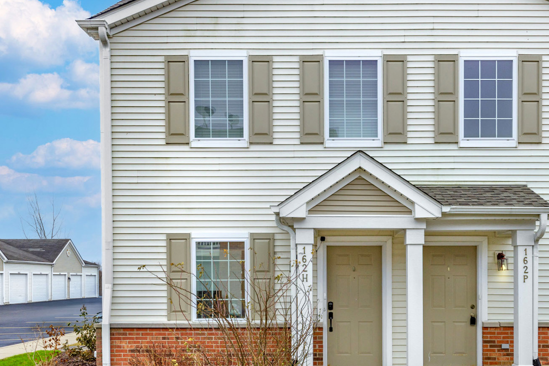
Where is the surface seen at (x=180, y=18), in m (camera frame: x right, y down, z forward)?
(-1.58, -2.78, 9.88)

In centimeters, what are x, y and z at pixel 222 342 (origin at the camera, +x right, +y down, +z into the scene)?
(-82, 254, 958)

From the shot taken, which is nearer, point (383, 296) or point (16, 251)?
point (383, 296)

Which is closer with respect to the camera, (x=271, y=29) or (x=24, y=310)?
(x=271, y=29)

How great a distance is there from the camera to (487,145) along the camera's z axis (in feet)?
31.1

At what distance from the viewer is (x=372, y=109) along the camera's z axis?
9.69 metres

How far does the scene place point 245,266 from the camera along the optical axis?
382 inches

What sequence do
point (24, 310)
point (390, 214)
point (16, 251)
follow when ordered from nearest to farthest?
point (390, 214), point (24, 310), point (16, 251)

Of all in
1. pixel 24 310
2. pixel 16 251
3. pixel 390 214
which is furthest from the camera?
pixel 16 251

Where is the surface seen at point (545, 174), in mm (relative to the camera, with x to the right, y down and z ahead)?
(4534, -133, 9453)

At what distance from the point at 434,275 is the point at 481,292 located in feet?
2.64

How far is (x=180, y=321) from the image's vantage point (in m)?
9.78

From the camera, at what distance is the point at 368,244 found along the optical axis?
385 inches

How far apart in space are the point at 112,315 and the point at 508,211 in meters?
6.53

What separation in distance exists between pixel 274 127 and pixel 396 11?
285cm

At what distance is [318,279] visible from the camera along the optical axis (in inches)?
381

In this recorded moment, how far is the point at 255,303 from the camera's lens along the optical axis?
954cm

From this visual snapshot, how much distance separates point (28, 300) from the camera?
1537 inches

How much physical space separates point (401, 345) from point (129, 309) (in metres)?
4.51

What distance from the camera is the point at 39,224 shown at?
57.9 metres

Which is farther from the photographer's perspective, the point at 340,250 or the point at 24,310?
the point at 24,310

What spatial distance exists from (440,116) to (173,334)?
223 inches

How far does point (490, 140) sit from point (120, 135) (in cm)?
618
